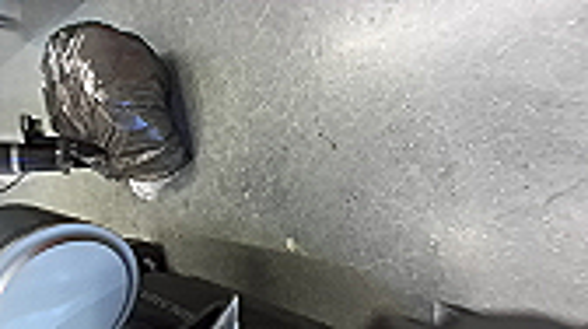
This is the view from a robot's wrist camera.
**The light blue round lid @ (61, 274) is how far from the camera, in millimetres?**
roughly 264 mm

